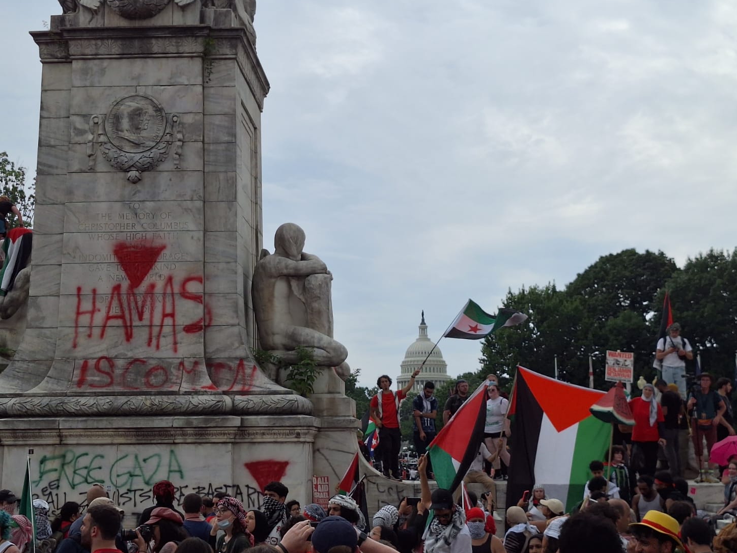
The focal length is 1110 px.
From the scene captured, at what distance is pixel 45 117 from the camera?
720 inches

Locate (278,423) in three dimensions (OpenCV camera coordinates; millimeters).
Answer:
(-1341, 2192, 16498)

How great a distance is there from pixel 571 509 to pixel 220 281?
27.7 ft

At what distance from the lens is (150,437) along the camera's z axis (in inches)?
645

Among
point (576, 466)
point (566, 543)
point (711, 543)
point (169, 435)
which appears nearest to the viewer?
point (566, 543)

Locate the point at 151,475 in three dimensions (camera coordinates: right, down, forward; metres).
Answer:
(-3.19, 2.93, 16.26)

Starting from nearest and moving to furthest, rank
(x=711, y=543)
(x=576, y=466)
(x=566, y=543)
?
(x=566, y=543) < (x=711, y=543) < (x=576, y=466)

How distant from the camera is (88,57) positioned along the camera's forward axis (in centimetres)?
1819

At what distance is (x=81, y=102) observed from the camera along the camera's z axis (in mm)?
18113

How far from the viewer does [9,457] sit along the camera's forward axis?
16442 mm

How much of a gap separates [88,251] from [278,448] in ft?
14.6

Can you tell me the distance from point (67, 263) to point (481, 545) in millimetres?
9629

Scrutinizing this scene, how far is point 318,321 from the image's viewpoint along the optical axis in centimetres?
1847

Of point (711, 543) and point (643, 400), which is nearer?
point (711, 543)

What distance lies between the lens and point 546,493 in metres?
11.2

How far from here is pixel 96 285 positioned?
17553mm

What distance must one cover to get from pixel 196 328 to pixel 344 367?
2.83m

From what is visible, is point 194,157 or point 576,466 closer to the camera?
point 576,466

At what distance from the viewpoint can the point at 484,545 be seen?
10.5 metres

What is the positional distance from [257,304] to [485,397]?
752 cm

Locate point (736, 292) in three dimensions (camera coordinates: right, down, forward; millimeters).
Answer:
(19741, 832, 59296)

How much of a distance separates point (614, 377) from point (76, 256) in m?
10.6

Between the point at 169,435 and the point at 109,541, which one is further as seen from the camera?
the point at 169,435
